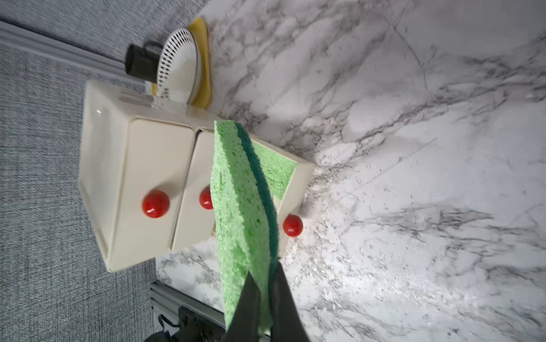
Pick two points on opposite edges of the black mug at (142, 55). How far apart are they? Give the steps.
True size ≈ 9.6 cm
Edge pixels: (139, 78), (145, 42)
Size in pixels = √((145 - 139)² + (78 - 42)²) = 36 px
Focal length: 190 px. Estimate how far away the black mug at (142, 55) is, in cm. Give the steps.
Depth = focal length × true size / size in pixels = 190 × 9.6 / 36 = 50.7 cm
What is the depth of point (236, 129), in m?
0.111
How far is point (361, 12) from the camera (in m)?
0.264
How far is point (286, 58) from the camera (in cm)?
33.9
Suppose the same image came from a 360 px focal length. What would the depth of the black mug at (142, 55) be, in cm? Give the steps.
Depth = focal length × true size / size in pixels = 360 × 9.6 / 36 = 96.0 cm
